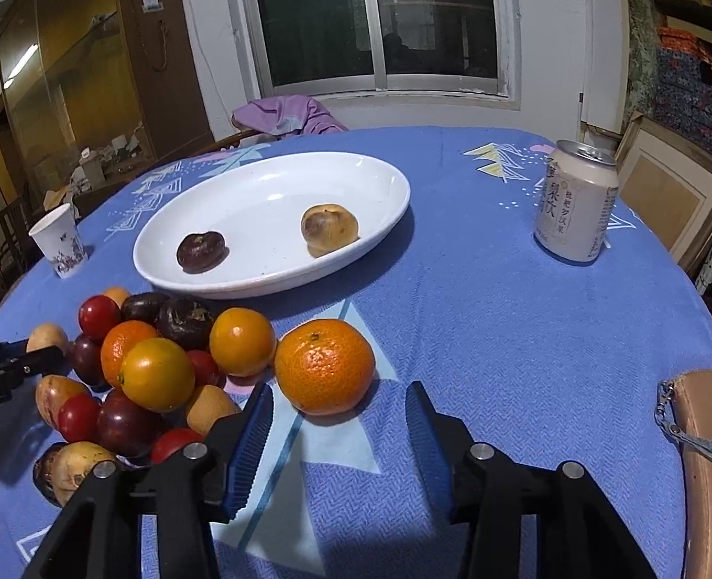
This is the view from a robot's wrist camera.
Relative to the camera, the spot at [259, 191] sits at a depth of 14.0in.
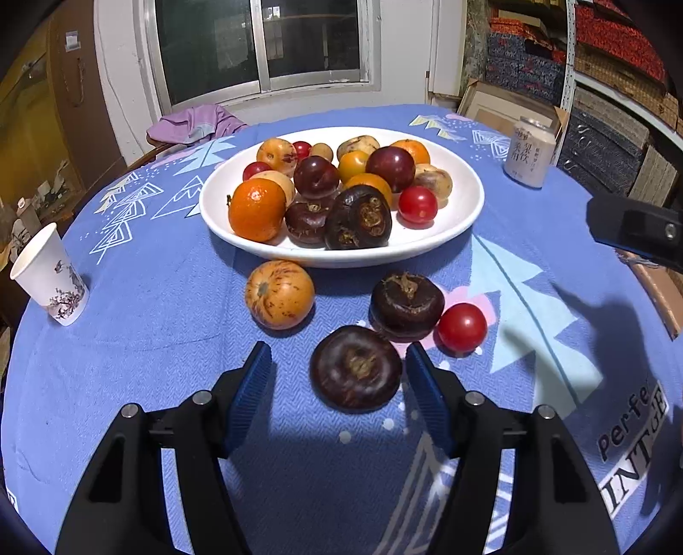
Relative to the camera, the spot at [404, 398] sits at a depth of 4.8in.
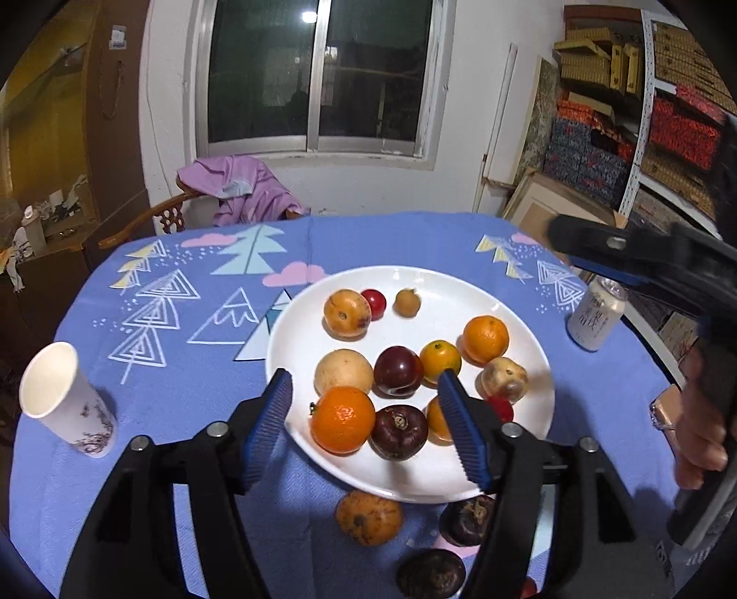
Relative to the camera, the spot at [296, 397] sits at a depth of 7.9in.
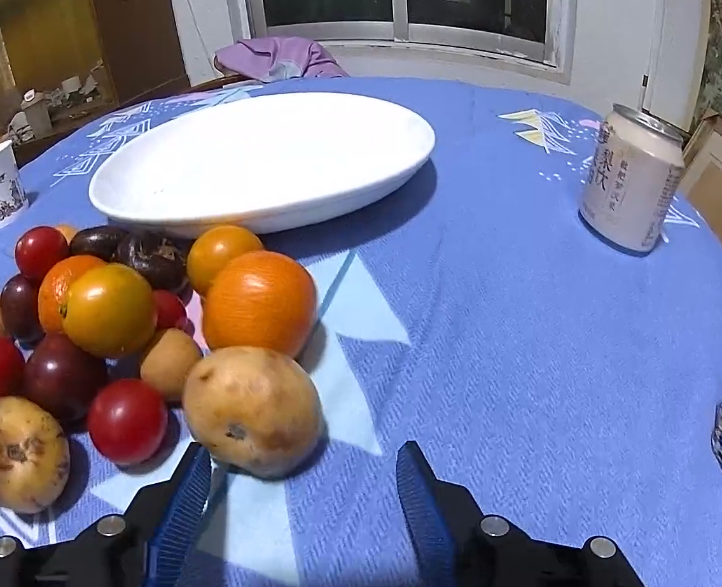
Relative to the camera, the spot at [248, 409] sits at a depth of 4.0in.
